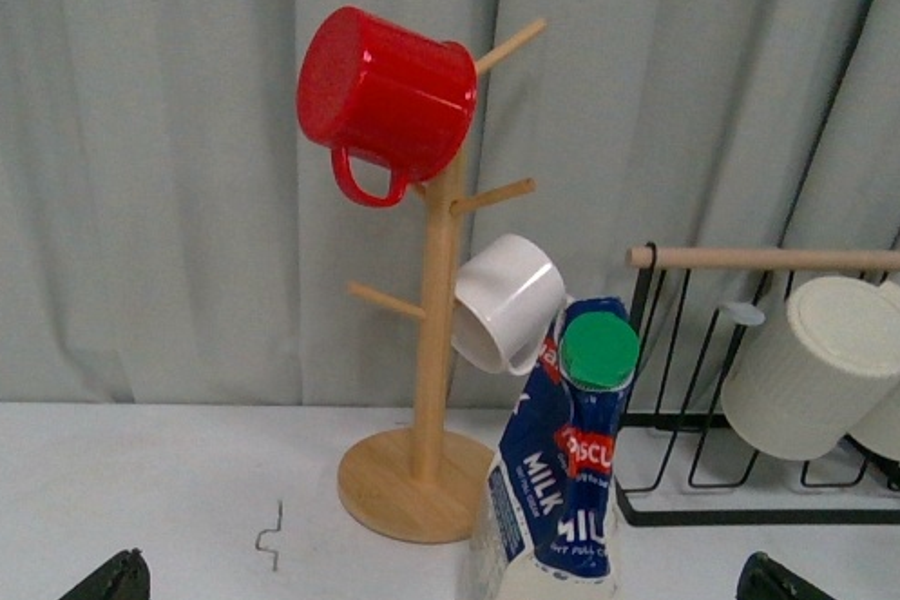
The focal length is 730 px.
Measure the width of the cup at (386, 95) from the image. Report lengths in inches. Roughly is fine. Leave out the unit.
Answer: 4
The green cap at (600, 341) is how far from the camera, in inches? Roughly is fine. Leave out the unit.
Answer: 11
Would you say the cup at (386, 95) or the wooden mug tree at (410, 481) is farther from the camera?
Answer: wooden mug tree
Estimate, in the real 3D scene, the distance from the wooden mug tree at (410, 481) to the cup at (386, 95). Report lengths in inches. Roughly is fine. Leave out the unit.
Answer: 11
